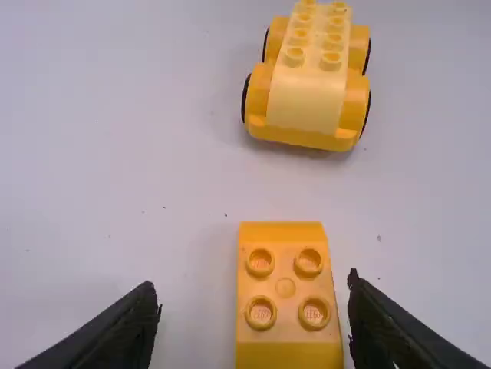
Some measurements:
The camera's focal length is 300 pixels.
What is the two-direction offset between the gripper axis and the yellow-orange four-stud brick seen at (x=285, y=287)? Right by 0.01 m, up by 0.00 m
